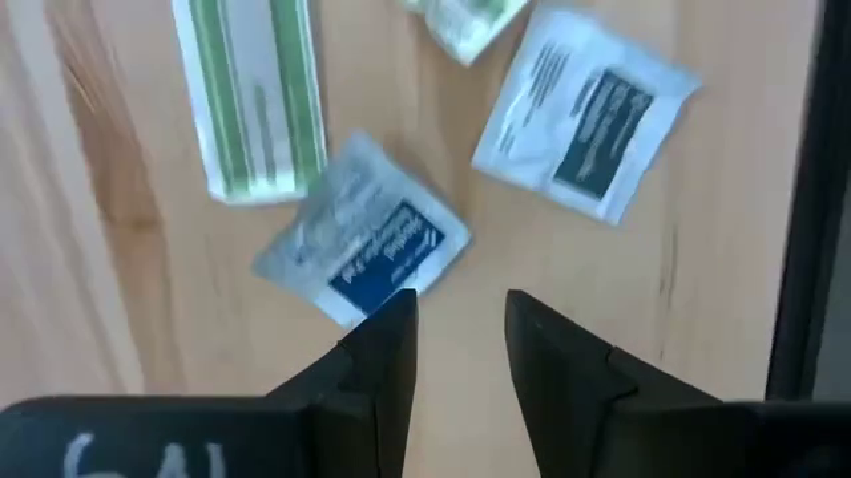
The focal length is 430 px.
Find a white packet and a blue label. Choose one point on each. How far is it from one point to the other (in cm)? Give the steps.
White packet: pixel (592, 97), depth ≈ 13.7 cm
Blue label: pixel (403, 243), depth ≈ 13.8 cm
Difference in the image plane ≈ 7.6 cm
Depth difference = 13.8 − 13.7 = 0.1 cm
Distance = √(difference in the image plane² + depth difference²) = √(7.6² + 0.1²) = 7.6 cm
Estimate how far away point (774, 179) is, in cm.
15.6
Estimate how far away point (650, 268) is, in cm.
15.6
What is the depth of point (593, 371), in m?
0.067
